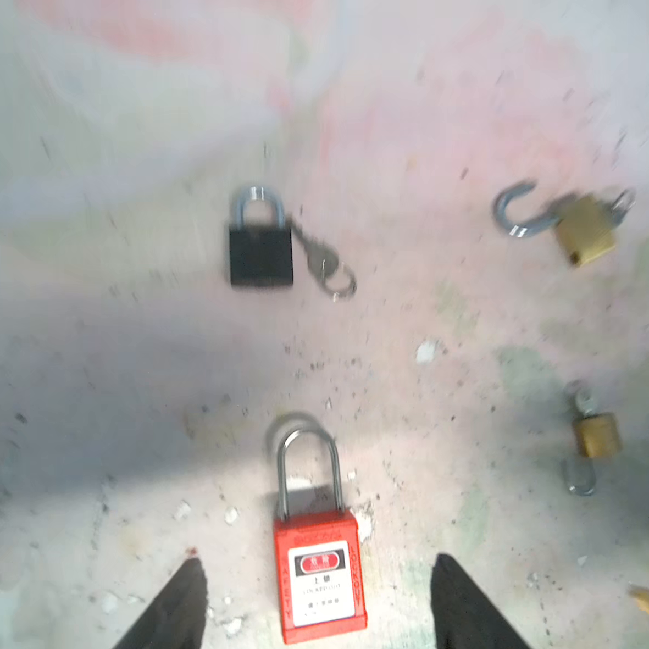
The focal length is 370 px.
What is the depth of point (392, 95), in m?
0.224
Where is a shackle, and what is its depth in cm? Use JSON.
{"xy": [309, 427], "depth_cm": 19.3}
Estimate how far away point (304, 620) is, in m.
0.163
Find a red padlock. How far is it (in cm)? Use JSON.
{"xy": [316, 541], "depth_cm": 16.7}
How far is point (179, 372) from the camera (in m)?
0.188
